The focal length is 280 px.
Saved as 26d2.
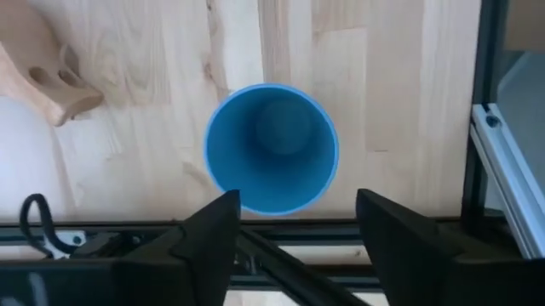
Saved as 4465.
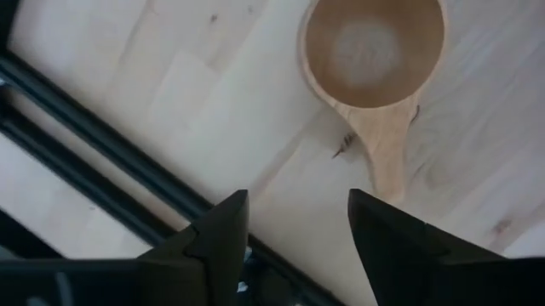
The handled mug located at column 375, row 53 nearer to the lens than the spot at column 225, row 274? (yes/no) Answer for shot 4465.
no

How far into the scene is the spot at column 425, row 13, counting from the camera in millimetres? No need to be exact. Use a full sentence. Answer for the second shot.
The depth of the spot at column 425, row 13 is 160 millimeters.

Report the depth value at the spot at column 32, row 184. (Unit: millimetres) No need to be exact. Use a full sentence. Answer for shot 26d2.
In camera coordinates, the spot at column 32, row 184 has a depth of 303 millimeters.

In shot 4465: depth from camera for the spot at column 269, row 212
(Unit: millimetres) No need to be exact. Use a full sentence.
In camera coordinates, the spot at column 269, row 212 has a depth of 261 millimeters.

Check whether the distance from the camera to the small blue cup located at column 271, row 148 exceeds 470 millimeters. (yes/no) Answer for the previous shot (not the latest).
no

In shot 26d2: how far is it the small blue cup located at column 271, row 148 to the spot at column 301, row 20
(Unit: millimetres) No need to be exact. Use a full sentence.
From the small blue cup located at column 271, row 148 to the spot at column 301, row 20 it is 116 millimeters.

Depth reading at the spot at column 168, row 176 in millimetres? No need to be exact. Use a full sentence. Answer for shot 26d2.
The spot at column 168, row 176 sits 284 millimeters from the camera.

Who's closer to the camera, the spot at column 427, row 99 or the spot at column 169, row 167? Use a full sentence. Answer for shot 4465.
The spot at column 427, row 99 and the spot at column 169, row 167 differ in depth, and the closer of them is the spot at column 427, row 99.

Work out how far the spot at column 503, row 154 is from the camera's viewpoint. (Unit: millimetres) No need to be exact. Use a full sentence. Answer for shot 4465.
The range from the camera to the spot at column 503, row 154 is 215 millimeters.

